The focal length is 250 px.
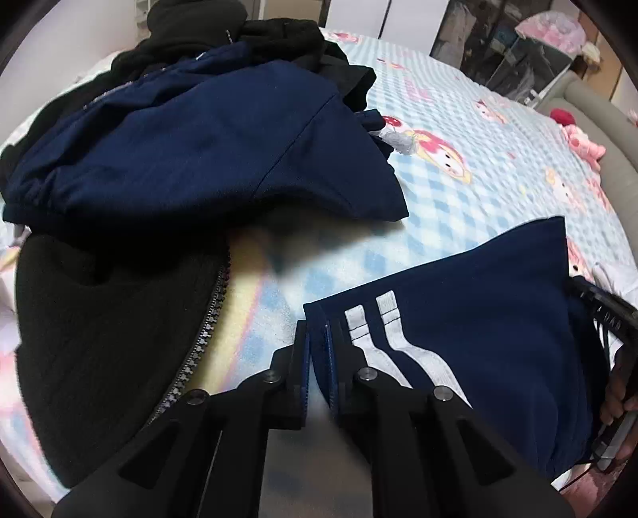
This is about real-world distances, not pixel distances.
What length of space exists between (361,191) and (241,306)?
0.086 metres

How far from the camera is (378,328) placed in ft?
0.421

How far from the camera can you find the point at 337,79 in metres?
0.218

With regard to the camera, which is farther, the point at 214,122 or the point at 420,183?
the point at 420,183

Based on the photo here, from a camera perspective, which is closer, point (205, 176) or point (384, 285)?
point (205, 176)

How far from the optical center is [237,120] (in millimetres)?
95

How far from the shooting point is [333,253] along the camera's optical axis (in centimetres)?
14.5

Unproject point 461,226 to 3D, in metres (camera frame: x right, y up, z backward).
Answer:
(0.126, 0.031, -0.183)

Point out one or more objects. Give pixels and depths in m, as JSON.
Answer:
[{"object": "black zip jacket", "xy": [120, 339], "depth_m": 0.089}, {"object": "navy striped garment", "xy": [479, 319], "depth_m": 0.135}, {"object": "bed", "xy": [459, 159], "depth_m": 0.261}]

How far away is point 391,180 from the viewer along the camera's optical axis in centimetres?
13.7

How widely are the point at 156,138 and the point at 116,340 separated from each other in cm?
9.9

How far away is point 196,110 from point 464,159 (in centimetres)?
32.0

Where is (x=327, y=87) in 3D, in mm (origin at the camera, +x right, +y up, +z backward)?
(7, 102, -116)

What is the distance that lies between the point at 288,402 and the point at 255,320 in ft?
0.194

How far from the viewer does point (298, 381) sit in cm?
7.6

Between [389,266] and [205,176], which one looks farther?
[389,266]

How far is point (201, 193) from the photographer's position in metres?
0.083

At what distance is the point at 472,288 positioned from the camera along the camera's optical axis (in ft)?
0.470
